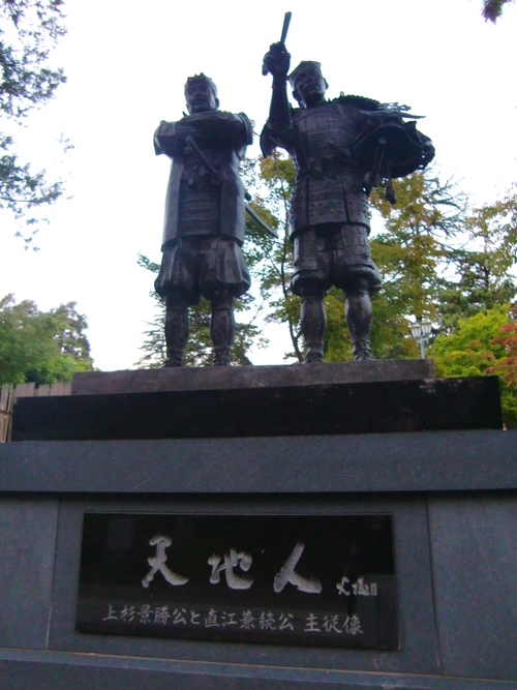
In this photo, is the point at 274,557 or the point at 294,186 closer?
the point at 274,557

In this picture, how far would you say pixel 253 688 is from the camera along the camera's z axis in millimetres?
2971

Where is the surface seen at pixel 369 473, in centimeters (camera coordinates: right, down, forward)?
(54, 62, 324)

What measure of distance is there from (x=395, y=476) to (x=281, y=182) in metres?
11.0

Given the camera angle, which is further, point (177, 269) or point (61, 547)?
point (177, 269)

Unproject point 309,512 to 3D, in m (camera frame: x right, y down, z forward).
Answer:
(0.25, 0.83, 3.29)

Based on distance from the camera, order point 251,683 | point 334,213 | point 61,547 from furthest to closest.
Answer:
point 334,213 → point 61,547 → point 251,683

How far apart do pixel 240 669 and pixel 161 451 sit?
3.72 feet

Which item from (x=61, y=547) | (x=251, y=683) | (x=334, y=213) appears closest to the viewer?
(x=251, y=683)

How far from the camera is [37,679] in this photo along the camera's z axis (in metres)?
3.20

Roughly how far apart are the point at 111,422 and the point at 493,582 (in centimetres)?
216

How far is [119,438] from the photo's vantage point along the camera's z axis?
3.79 metres

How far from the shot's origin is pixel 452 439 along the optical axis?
3213 millimetres

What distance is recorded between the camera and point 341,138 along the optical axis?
190 inches

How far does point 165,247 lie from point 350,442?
2.17 meters

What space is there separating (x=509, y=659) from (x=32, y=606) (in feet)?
7.65

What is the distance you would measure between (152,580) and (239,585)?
455 mm

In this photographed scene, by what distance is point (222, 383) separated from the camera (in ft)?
13.0

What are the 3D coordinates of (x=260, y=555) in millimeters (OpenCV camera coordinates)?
(8, 1028, 3270)

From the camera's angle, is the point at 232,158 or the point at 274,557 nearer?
the point at 274,557

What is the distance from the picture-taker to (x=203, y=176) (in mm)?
4824

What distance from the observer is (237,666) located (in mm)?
3109

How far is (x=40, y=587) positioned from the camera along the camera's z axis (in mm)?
3496
